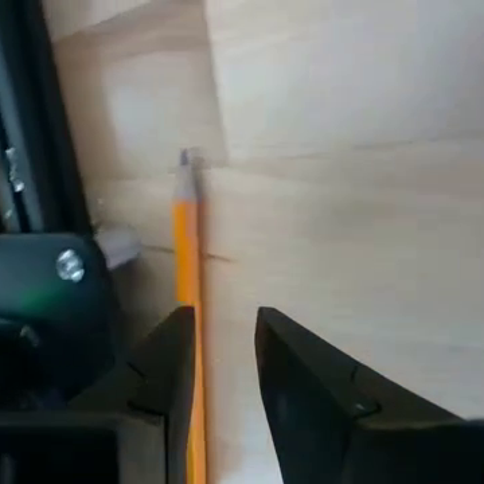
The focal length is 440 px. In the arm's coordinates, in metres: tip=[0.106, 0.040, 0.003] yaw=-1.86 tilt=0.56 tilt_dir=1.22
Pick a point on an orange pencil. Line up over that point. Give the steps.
Orange pencil: pixel (187, 249)
Spot straight below the gripper: (260, 289)
Offset right in the image ≈ -0.023 m
Offset up in the image ≈ 0.010 m
Image right, in the arm's axes = (cos(yaw), sin(yaw)) = (cos(-1.86), sin(-1.86)) = (-0.285, -0.958)
Image up, in the arm's axes = (-sin(yaw), cos(yaw)) = (0.958, -0.285)
Move = offset right · image right + offset up · image up = -0.023 · (-0.285, -0.958) + 0.010 · (0.958, -0.285) = (0.016, 0.019) m
Goal = tip + move = (0.106, 0.040) + (0.016, 0.019) = (0.122, 0.059) m
Distance to move = √(0.016² + 0.019²) = 0.025 m
Lined up before moving (within 0.02 m)? 0.025 ≥ 0.02, so no
